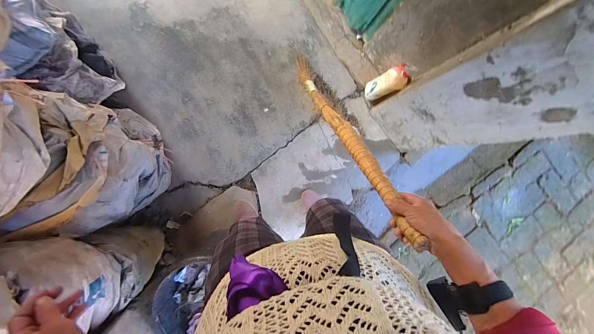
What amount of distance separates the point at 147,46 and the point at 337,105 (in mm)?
854

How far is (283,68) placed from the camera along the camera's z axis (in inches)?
49.18

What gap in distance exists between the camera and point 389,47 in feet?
3.65

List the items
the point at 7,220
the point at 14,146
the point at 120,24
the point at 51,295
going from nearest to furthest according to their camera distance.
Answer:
the point at 51,295 → the point at 14,146 → the point at 7,220 → the point at 120,24

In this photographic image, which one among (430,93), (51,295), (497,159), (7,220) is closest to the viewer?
(51,295)

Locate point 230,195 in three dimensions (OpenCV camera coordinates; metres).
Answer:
(-0.296, 0.126, 1.202)

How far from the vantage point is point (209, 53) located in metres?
1.19

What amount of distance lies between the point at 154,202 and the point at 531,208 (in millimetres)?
1879

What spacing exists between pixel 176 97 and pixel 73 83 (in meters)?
0.35

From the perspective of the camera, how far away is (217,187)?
1.21m

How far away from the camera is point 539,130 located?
651 mm

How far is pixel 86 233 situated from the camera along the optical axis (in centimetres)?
89.0

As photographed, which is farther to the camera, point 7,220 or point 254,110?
point 254,110

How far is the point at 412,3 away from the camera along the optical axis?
89.7 cm

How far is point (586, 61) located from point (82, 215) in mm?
1285

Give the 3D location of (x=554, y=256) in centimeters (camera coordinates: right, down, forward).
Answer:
(137.3, 48.0, 145.0)

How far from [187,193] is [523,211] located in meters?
1.70

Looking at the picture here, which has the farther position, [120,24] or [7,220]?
[120,24]

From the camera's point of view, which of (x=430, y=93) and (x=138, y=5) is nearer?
(x=430, y=93)

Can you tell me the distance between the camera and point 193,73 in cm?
118.9

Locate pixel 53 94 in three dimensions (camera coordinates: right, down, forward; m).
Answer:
(-0.676, -0.201, 0.754)

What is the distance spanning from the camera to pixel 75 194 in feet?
2.35

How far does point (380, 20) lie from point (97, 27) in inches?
46.53
